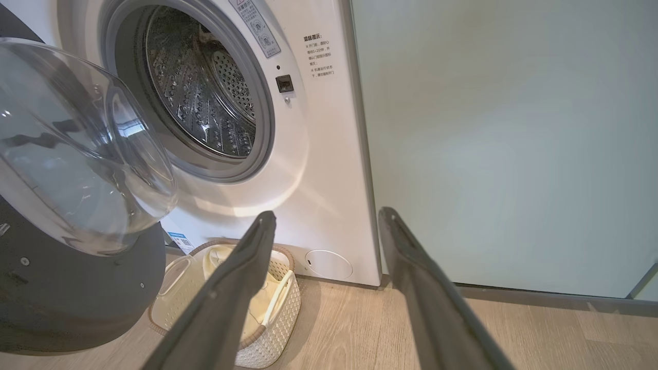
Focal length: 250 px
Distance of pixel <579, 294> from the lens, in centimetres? 41.9 centimetres.
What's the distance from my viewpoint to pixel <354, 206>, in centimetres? 41.9 centimetres.
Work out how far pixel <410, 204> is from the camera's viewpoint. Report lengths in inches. 15.1 inches.
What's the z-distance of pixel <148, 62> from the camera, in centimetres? 44.9 centimetres.
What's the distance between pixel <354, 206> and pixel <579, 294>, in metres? 0.436 metres.
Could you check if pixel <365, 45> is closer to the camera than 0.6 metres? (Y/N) Y.
